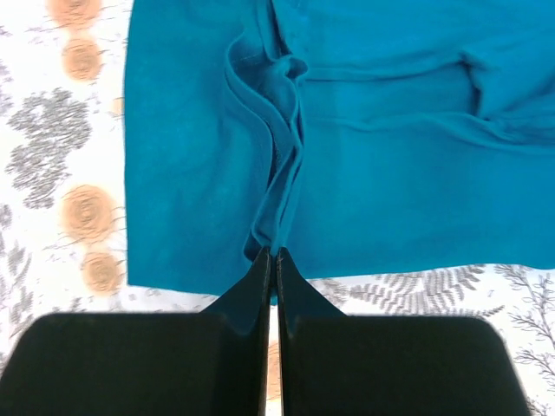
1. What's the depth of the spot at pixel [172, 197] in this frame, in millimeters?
217 millimeters
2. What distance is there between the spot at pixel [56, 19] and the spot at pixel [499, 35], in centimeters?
29.0 centimeters
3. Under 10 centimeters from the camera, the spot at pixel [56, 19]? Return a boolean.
false
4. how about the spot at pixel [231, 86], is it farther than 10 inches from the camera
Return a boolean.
false
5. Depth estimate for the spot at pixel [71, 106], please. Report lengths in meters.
0.232 meters
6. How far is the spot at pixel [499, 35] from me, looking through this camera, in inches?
8.1 inches
